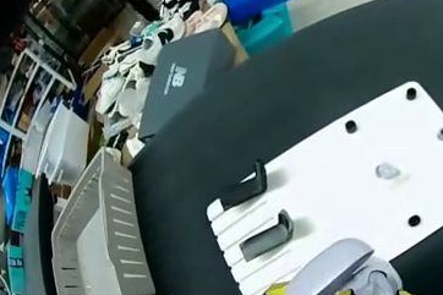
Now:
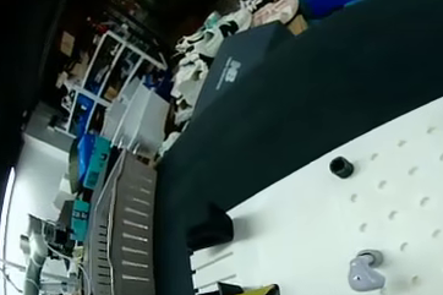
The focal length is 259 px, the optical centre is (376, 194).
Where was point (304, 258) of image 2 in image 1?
[335, 184]
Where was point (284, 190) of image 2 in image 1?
[308, 146]
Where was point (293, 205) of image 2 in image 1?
[318, 153]
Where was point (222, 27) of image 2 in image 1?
[160, 34]
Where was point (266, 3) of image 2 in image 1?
[193, 10]
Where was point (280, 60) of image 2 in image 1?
[269, 61]
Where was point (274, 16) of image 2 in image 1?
[206, 24]
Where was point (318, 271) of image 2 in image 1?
[348, 188]
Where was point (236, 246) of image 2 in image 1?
[269, 195]
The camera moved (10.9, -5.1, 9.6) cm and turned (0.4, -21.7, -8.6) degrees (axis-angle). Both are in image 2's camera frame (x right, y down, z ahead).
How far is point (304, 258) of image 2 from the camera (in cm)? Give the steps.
Match in image 1: (335, 184)
Lens distortion: small
Without the rotation = (335, 184) rotated by (-0.4, 21.7, 8.6) degrees = (436, 187)
Shift in x = 436 - 304 = 132 px
Pixels from centre = 436 - 376 = 60 px
Depth = (focal length * move right - pixels from centre * move ahead) / shift = (259 * 10.9 - 60 * 9.6) / 132 = (2823.1 - 576) / 132 = 2247.1 / 132 = 17.0 cm
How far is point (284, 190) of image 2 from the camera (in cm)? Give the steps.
Match in image 1: (308, 146)
Lens distortion: small
Without the rotation = (308, 146) rotated by (-0.4, 21.7, 8.6) degrees = (415, 147)
Shift in x = 415 - 284 = 131 px
Pixels from centre = 415 - 376 = 39 px
Depth = (focal length * move right - pixels from centre * move ahead) / shift = (259 * 10.9 - 39 * 9.6) / 131 = (2823.1 - 374.4) / 131 = 2448.7 / 131 = 18.7 cm
